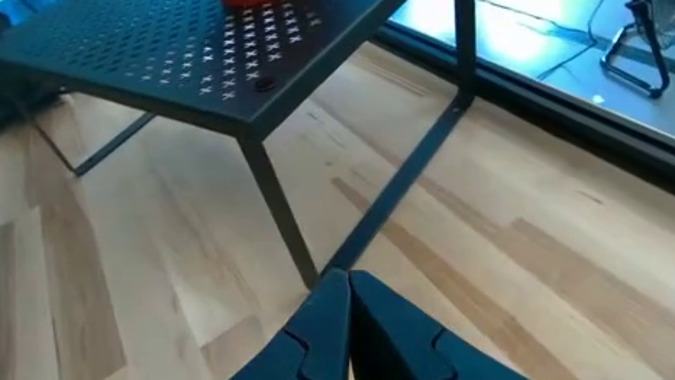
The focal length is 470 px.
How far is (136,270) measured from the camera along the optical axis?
0.335m

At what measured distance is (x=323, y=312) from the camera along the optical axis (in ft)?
0.263

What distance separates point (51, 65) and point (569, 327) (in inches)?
13.14

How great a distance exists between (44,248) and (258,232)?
196 mm

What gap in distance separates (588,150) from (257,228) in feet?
0.754

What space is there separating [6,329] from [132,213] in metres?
0.124

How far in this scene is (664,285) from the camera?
0.242 metres

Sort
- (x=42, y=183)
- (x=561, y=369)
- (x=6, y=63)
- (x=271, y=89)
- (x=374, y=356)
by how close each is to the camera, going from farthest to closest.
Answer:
(x=42, y=183) → (x=6, y=63) → (x=561, y=369) → (x=271, y=89) → (x=374, y=356)

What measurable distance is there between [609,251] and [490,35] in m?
1.996

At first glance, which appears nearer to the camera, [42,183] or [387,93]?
[387,93]

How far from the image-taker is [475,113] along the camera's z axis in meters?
0.373

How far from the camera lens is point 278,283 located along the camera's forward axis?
29.7 cm

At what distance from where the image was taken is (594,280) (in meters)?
0.252

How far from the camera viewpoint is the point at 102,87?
0.248m

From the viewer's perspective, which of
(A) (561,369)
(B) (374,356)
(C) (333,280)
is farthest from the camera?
(A) (561,369)

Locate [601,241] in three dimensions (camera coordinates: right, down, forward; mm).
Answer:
(146, 29, 268)

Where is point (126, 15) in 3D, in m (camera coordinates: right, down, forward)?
(-0.148, -0.122, 0.323)

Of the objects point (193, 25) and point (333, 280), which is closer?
point (333, 280)

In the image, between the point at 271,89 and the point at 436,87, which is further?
the point at 436,87

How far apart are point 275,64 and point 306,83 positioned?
0.019m

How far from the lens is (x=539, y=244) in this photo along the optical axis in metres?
0.275

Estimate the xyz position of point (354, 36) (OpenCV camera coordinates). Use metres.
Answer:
(0.008, -0.072, 0.225)

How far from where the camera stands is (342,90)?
1.449 feet
